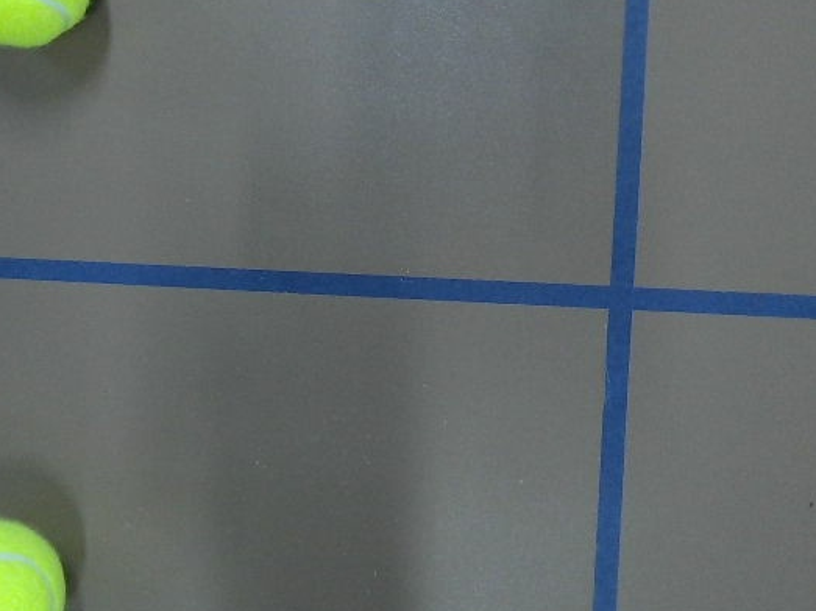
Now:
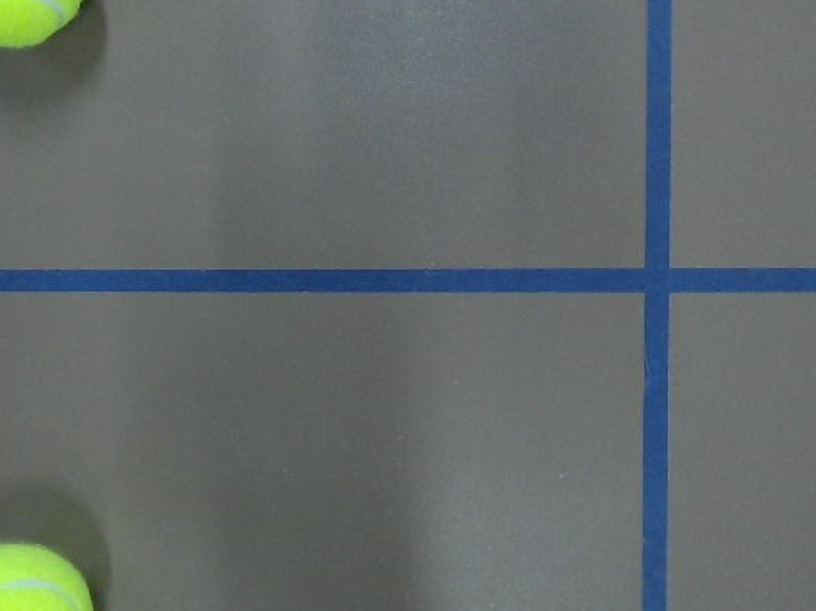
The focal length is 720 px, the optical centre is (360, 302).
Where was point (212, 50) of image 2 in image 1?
[210, 58]
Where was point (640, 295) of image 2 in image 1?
[604, 311]
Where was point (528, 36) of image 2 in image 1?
[509, 60]
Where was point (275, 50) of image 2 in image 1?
[269, 61]
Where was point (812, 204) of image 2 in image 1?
[772, 233]
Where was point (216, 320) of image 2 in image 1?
[199, 315]
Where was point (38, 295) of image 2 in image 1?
[31, 283]
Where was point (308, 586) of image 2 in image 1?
[274, 575]
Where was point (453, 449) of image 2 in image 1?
[419, 450]
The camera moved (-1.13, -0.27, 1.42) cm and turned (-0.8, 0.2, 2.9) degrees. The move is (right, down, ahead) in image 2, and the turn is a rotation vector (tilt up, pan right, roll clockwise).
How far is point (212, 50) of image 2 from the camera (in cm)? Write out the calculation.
Match in image 1: (210, 58)
Lens distortion: small
Without the rotation = (210, 58) rotated by (0.8, -0.2, -2.9) degrees = (194, 55)
Disparity in x = 194 - 212 = -18 px
Pixels from centre = 194 - 360 = -166 px
Depth = (focal length * move right - pixels from centre * move ahead) / disparity = (720 * (-1.13) - (-166) * 1.42) / (-18) = (-813.6 - (-235.72)) / (-18) = -577.88 / (-18) = 32.1 cm
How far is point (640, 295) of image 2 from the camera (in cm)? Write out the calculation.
Match in image 1: (604, 311)
Lens distortion: small
Without the rotation = (604, 311) rotated by (0.8, -0.2, -2.9) degrees = (601, 289)
Disparity in x = 601 - 640 = -39 px
Pixels from centre = 601 - 360 = 241 px
Depth = (focal length * move right - pixels from centre * move ahead) / disparity = (720 * (-1.13) - 241 * 1.42) / (-39) = (-813.6 - 342.22) / (-39) = -1155.82 / (-39) = 29.6 cm
